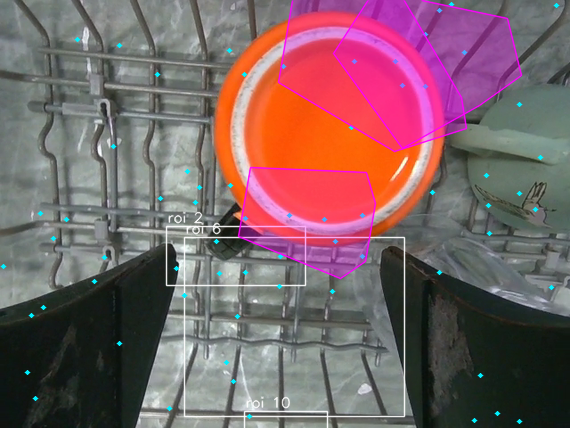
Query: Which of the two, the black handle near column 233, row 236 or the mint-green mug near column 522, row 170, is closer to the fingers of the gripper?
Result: The black handle.
